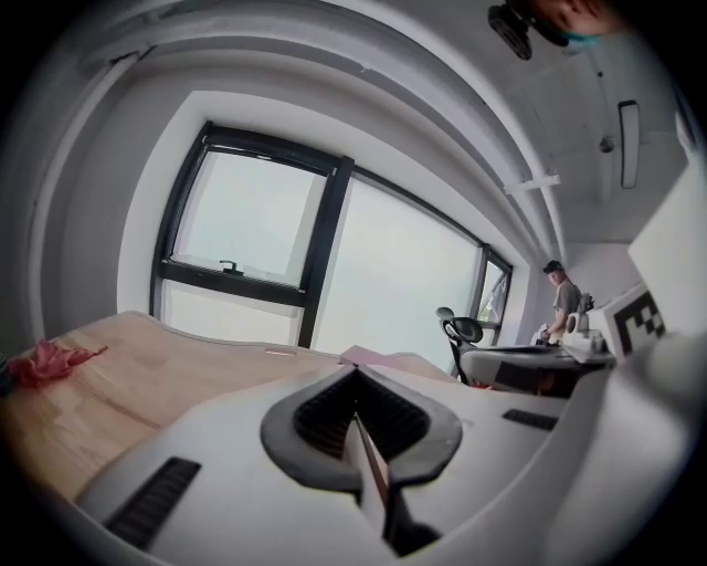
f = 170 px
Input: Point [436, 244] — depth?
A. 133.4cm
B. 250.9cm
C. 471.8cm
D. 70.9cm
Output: A
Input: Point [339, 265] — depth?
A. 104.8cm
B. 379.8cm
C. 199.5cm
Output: A
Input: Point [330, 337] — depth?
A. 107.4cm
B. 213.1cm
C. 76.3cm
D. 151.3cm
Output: A
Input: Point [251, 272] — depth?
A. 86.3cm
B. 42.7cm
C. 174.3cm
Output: A
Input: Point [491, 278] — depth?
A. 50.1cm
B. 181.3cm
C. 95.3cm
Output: B
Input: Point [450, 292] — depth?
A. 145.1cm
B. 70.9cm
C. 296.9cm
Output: A
